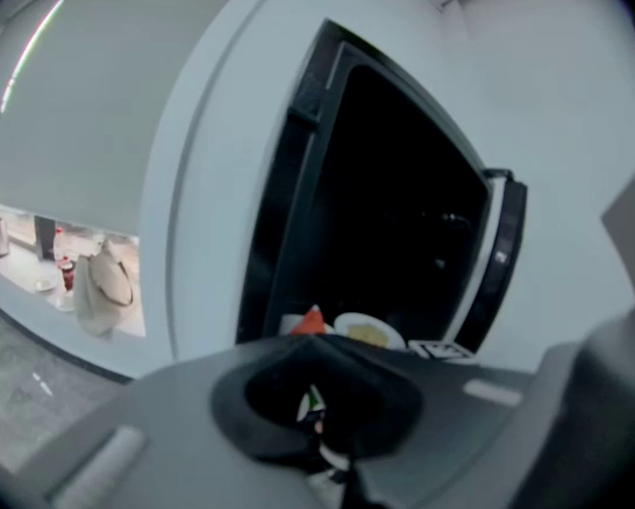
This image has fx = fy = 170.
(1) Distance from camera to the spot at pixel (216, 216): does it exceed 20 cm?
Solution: Yes
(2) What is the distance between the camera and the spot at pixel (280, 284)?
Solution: 12.3 cm
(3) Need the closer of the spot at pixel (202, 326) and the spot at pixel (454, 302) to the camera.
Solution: The spot at pixel (454, 302)
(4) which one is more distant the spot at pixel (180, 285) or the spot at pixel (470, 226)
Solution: The spot at pixel (180, 285)
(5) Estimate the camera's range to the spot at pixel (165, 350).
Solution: 43.7 cm
